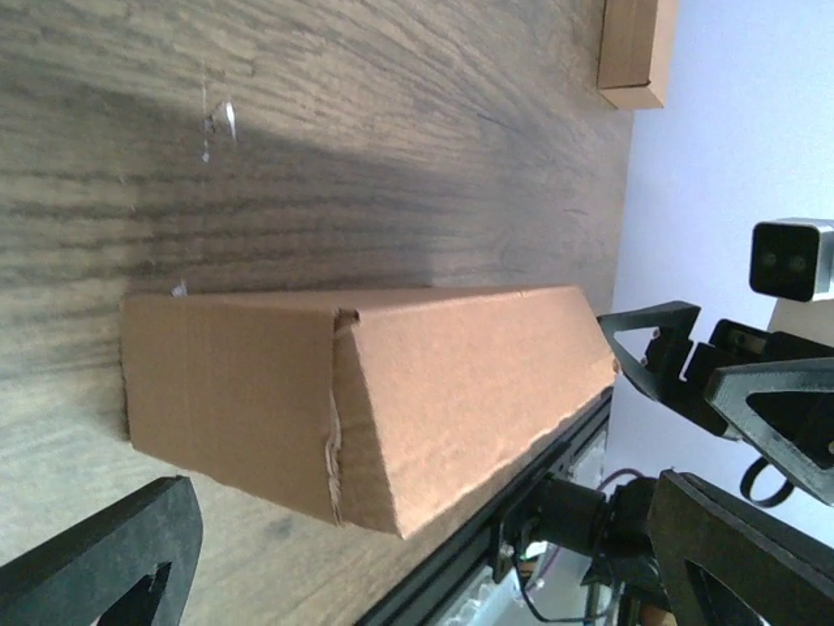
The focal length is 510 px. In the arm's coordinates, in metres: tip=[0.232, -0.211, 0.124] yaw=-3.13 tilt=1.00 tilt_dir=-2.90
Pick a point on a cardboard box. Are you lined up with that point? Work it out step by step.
Cardboard box: at (357, 407)
Going straight down, the gripper lands at: (108, 381)
Error right in the picture ≈ 0.010 m
Error up in the picture ≈ 0.010 m (measured parallel to the ground, though from here the point appears below the landing spot)
Picture right, in the arm's axes = (cos(yaw), sin(yaw)) = (cos(-3.13), sin(-3.13)) = (-1.000, -0.012)
Picture up, in the arm's axes = (-sin(yaw), cos(yaw)) = (0.012, -1.000)
Move = error right × picture right + error up × picture up = 0.010 × (-1.000, -0.012) + 0.010 × (0.012, -1.000) = (-0.010, -0.010) m
New position = tip + move = (0.232, -0.211) + (-0.010, -0.010) = (0.222, -0.221) m
Distance to move = √((-0.010)² + (-0.010)²) = 0.014 m
Lined up (within 0.02 m)? 0.014 < 0.02, so yes
